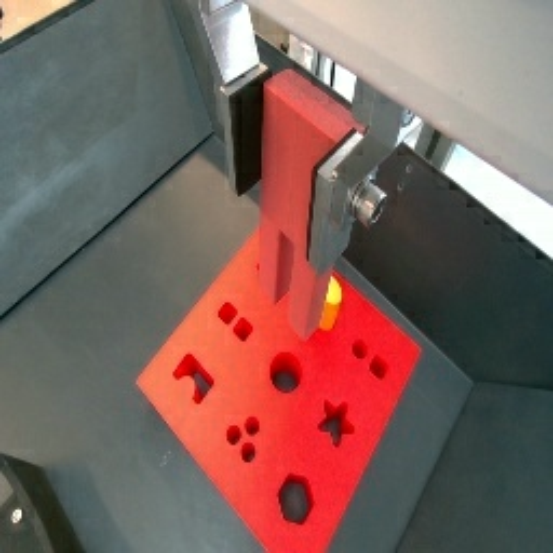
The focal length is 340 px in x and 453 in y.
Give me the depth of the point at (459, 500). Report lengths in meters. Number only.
0.343
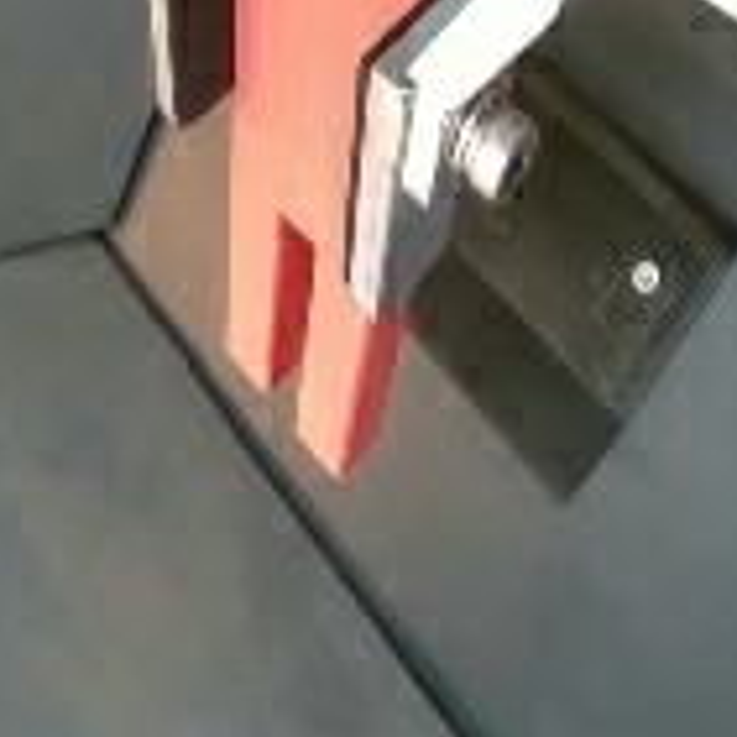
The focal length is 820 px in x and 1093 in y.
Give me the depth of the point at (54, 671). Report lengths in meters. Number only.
0.430
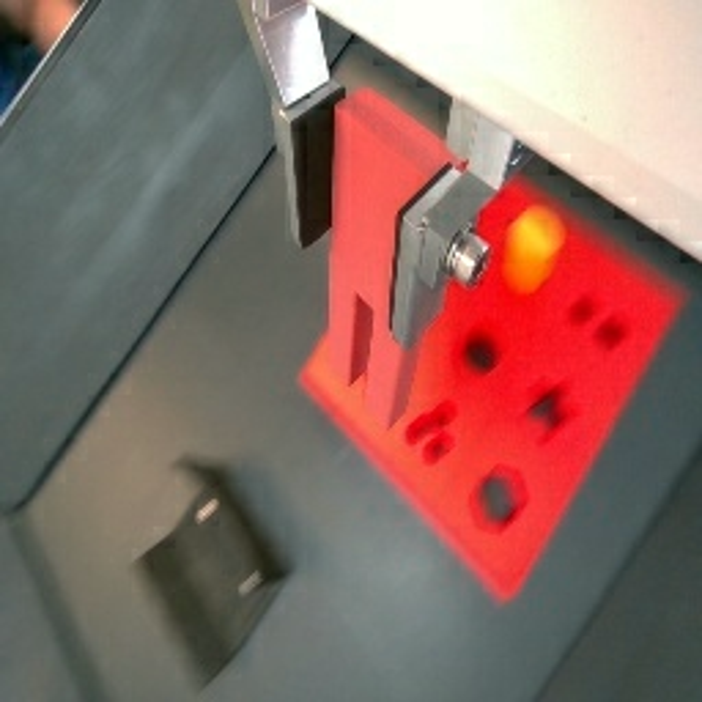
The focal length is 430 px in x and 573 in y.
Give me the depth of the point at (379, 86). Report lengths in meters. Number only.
0.513
